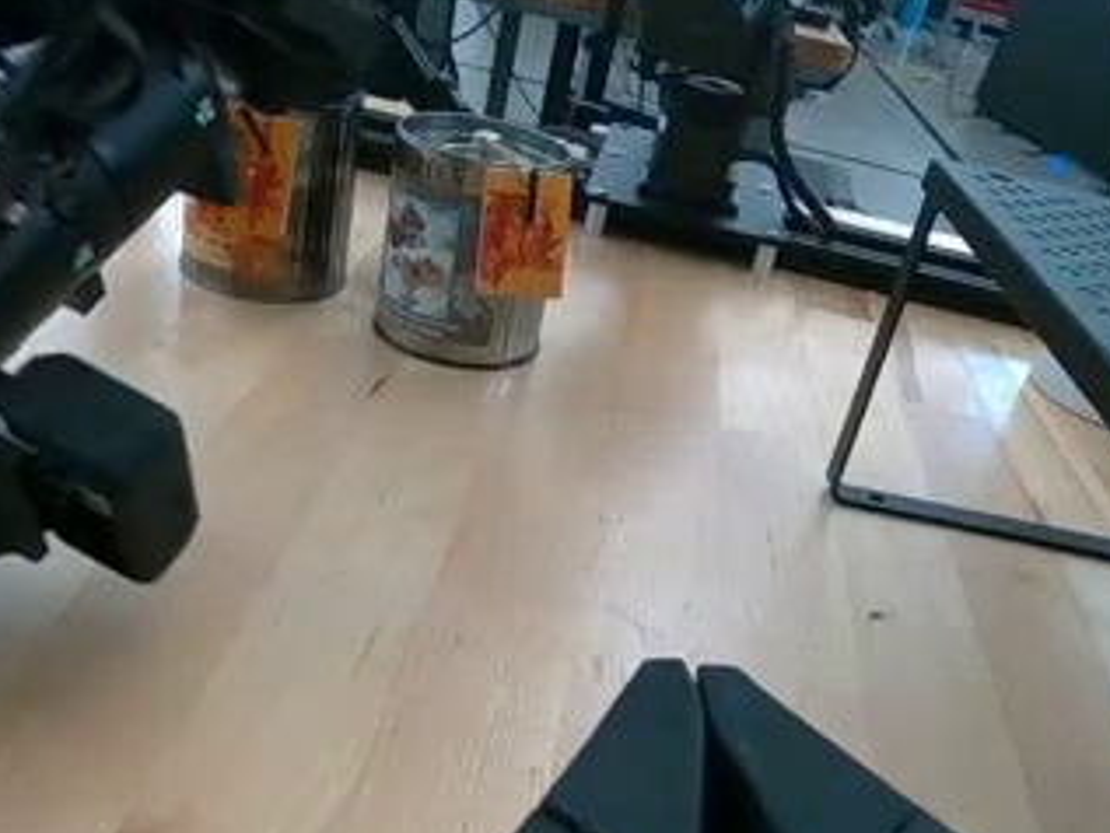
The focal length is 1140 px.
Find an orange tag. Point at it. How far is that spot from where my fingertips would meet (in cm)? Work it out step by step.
Where the fingertips would meet: at (711, 726), depth ~ 10.9 cm
Orange tag: at (523, 197), depth ~ 45.3 cm
Ahead = object depth - fingertip depth = 45.3 - 10.9 = 34.4 cm
Right of the fingertips ~ -4.2 cm
Down from the fingertips ~ -15.2 cm
Distance = sqrt(ahead**2 + right**2 + down**2) = sqrt(34.4**2 + (-4.2)**2 + (-15.2)**2) = 37.8 cm
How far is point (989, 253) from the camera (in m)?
0.34
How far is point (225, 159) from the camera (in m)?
0.33
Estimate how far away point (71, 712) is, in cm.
28.0
